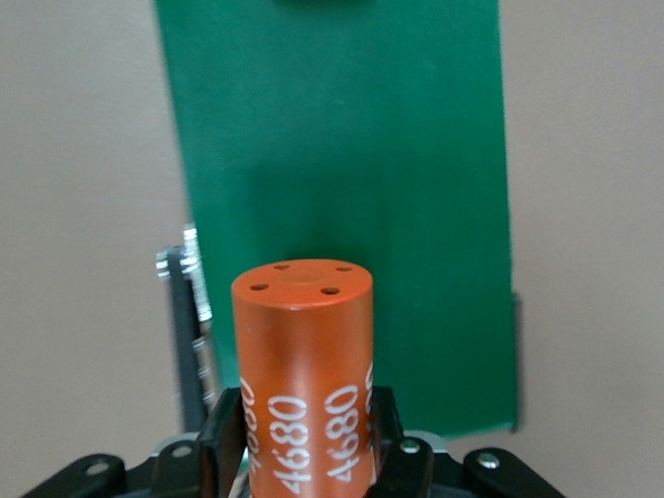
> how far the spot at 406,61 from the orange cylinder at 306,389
0.142 m
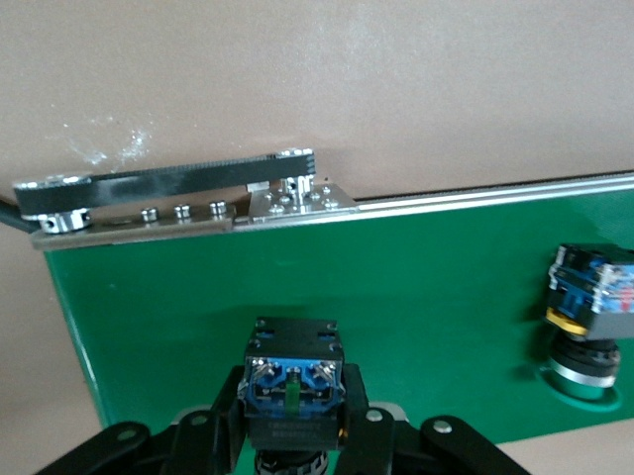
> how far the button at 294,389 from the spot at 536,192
0.144 m
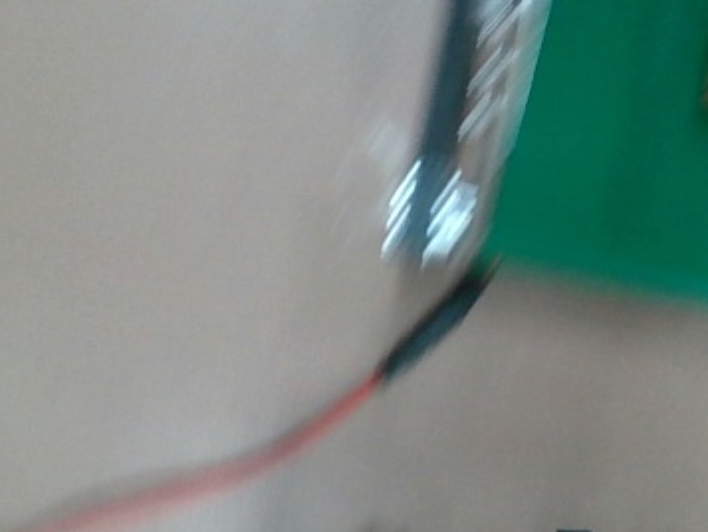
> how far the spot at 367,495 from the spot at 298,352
0.068 m
